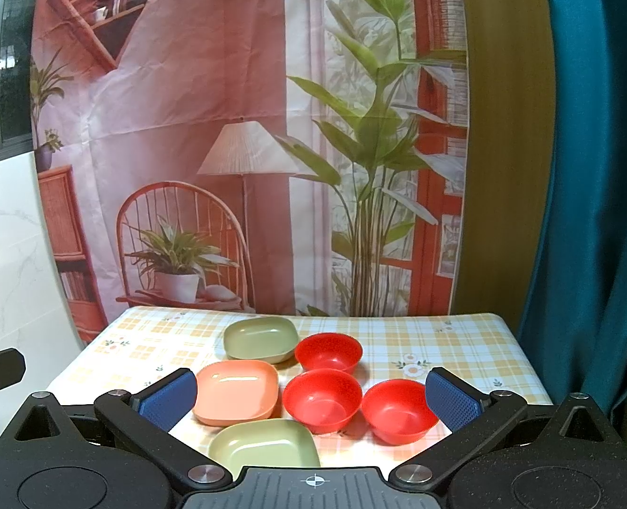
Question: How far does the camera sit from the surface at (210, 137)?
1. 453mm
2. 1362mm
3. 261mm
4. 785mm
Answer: 4

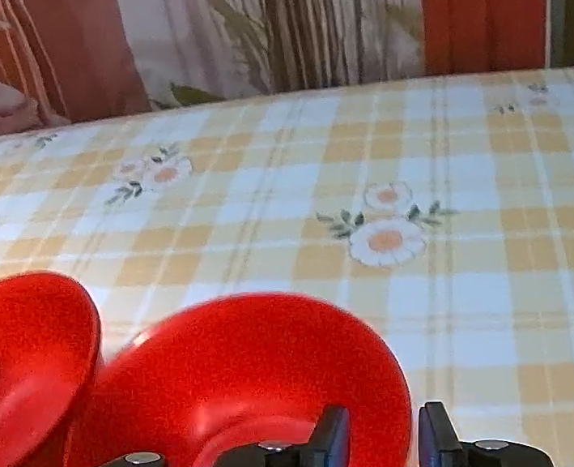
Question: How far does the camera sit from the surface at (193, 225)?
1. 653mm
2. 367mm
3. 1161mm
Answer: 2

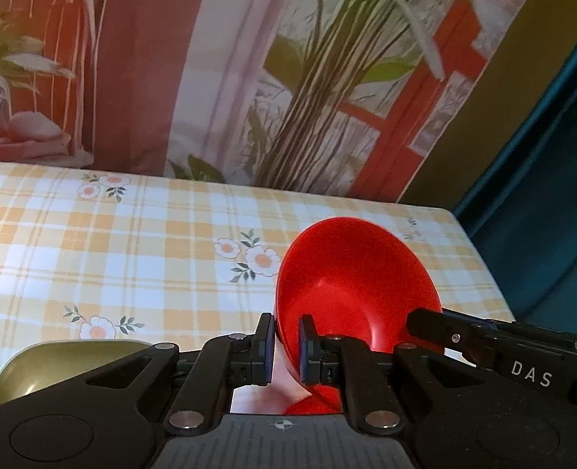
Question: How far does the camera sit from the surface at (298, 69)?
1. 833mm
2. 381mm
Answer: 2

